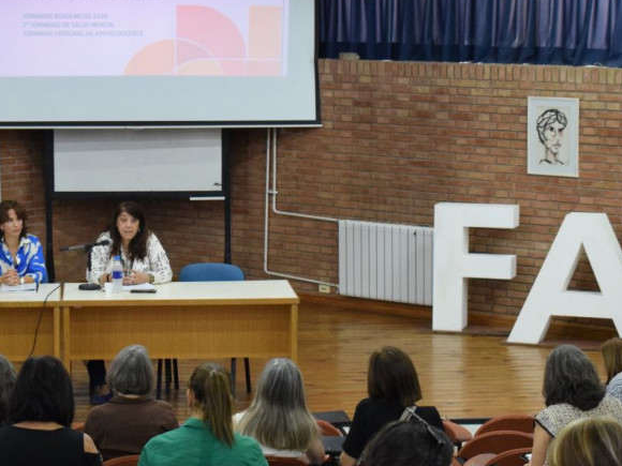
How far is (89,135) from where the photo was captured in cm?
1067

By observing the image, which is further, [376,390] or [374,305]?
[374,305]

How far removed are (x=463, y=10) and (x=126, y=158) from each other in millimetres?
3010

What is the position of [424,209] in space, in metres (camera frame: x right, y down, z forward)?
(0.92, -0.19, 10.63)

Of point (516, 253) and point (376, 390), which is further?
point (516, 253)

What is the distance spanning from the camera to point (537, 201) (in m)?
10.1

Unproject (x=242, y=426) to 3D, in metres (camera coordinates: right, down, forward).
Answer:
(-0.28, 0.80, 5.33)

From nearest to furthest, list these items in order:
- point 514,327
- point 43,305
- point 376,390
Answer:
1. point 376,390
2. point 43,305
3. point 514,327

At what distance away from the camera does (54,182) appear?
10.7 metres

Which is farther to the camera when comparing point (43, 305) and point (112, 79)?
point (112, 79)

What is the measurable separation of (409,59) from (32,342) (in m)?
4.32

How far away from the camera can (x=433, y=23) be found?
34.7 feet

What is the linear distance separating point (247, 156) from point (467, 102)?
2.05 m

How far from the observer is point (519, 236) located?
1027cm

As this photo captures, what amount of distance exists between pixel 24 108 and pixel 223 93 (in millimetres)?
1626

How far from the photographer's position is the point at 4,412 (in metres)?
5.11

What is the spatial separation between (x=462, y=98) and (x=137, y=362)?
19.0 feet

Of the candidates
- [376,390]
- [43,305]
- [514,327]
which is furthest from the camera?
[514,327]

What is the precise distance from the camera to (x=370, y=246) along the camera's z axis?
10.8 m

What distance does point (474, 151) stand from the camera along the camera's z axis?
1038cm

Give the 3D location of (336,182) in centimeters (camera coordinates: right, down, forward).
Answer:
(21, -43, 1101)

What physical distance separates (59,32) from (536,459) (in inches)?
257

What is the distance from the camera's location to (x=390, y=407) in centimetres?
503
